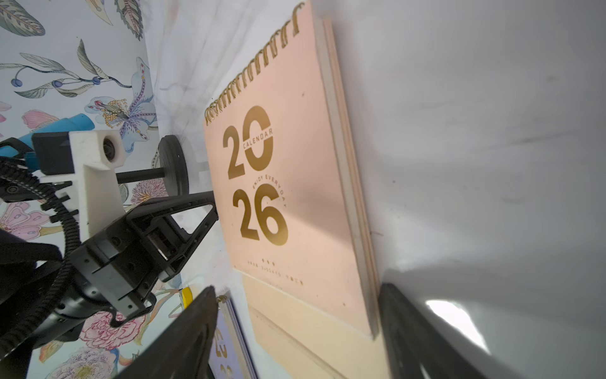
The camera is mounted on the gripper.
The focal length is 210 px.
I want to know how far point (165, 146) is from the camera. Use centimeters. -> Somewhere near 34.2 cm.
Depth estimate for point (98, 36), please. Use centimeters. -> I'd say 41.5 cm.
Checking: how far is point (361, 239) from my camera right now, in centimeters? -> I'd say 9.1 cm.
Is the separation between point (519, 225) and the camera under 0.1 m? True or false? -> True.
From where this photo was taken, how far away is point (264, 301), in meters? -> Maybe 0.180 m.
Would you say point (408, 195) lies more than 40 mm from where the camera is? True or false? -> True.
